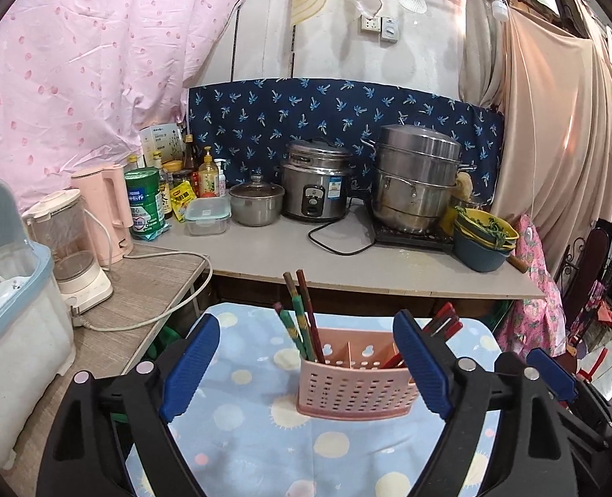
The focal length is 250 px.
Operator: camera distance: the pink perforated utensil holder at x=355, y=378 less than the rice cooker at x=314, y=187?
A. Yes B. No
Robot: A.
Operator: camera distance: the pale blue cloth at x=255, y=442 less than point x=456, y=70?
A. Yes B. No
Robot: A.
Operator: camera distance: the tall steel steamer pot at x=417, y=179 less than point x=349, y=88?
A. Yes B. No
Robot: A.
